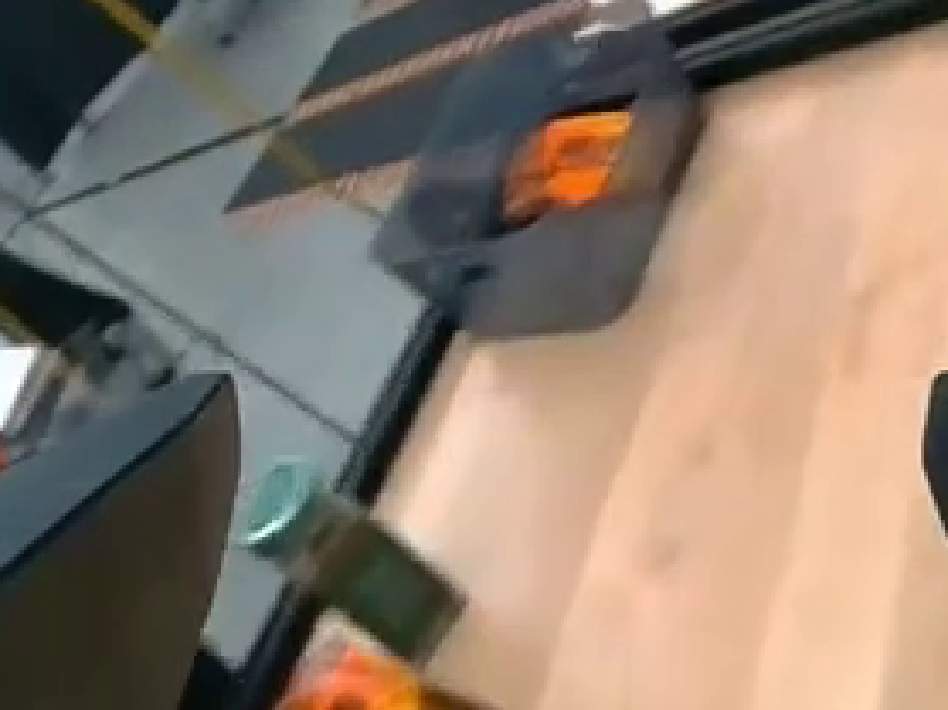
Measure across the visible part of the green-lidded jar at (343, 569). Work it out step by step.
True size ≈ 4.0 cm
Endpoints: (320, 600), (378, 524)
Size in the image = √((378 - 320)² + (600 - 524)²) = 96 px
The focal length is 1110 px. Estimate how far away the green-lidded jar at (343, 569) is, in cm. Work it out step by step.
Distance from the camera = focal length · true size / size in the image = 1110 · 4.0 / 96 = 46.2 cm
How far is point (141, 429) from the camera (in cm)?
9.0
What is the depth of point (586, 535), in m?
0.496
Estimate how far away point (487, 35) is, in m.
3.305
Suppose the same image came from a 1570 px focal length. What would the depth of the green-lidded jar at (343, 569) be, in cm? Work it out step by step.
Distance from the camera = focal length · true size / size in the image = 1570 · 4.0 / 96 = 65.4 cm
